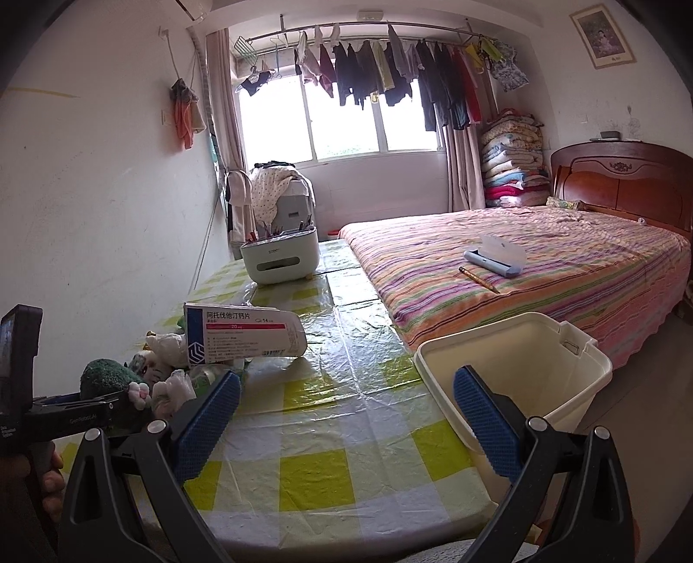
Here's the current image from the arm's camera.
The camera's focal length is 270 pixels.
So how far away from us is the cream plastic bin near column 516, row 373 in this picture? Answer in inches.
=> 12.8 in from the camera.
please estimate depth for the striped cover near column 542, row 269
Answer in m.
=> It's roughly 0.473 m from the lens.
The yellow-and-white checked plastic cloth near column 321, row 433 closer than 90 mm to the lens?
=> nope
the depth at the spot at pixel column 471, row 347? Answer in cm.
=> 31.4 cm, roughly.
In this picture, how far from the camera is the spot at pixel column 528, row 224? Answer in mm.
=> 994 mm or so.
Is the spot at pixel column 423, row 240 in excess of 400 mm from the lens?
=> yep
